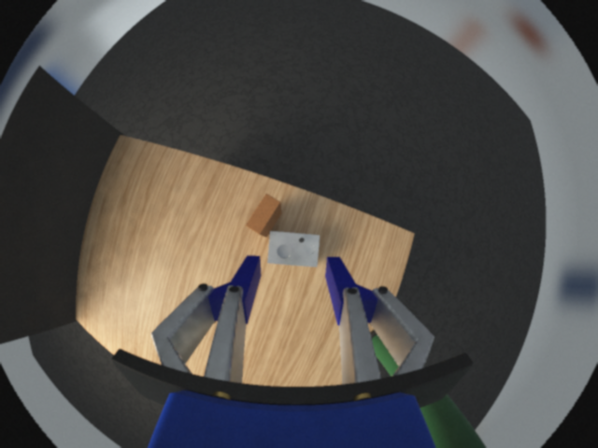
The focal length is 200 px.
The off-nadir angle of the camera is 7 deg.
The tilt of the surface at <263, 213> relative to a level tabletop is 0 deg.
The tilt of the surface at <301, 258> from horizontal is 0 deg.
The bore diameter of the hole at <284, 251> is 3.4 centimeters.
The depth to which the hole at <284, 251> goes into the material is 0.7 centimeters.
